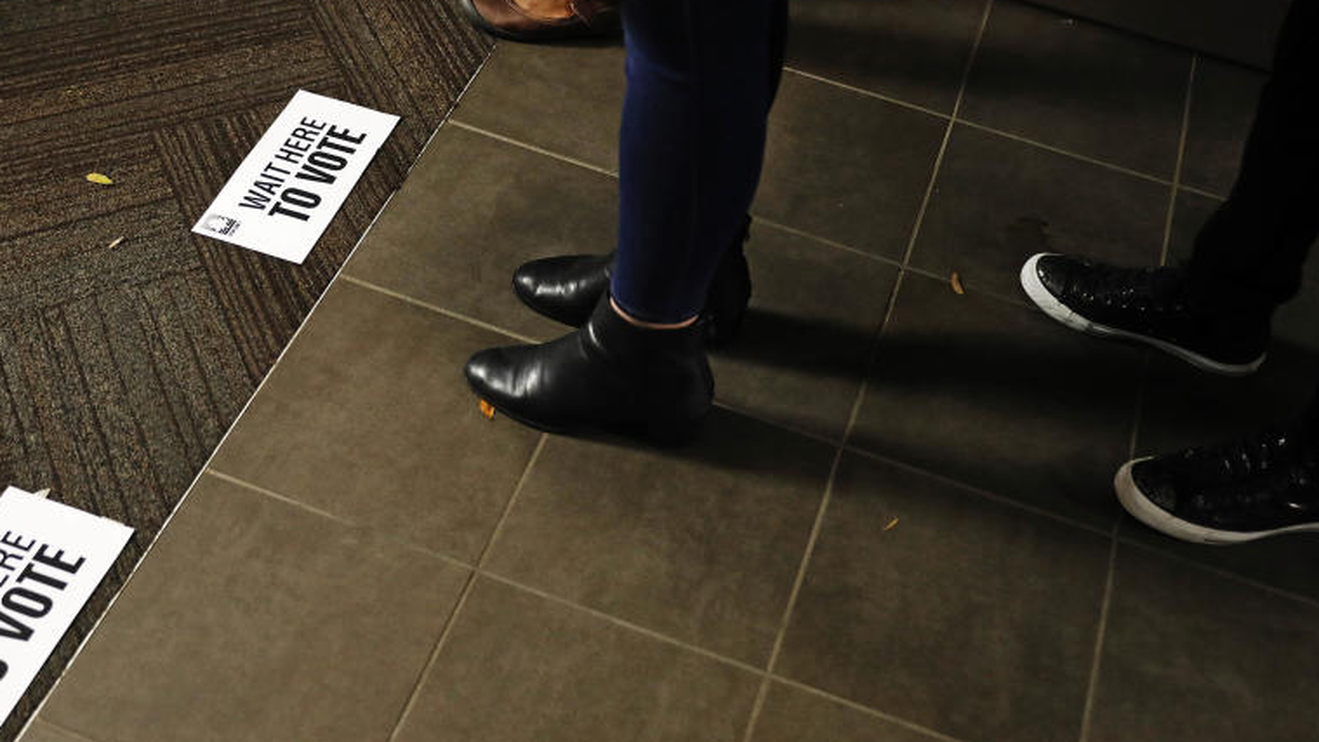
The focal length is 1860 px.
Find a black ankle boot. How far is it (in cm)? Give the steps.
Position in the image: (602, 379)
Endpoints: (466, 377), (713, 381)
Apparent size = sqrt((713 - 466)^2 + (381 - 377)^2) = 247 px
Actual size ≈ 24.1 cm
Depth = focal length * actual size / apparent size = 1860 * 24.1 / 247 = 181.5 cm
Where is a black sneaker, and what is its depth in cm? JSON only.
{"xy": [1248, 489], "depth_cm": 183.3}
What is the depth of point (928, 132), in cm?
225.2
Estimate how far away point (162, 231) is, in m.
2.060
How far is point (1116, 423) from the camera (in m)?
1.982
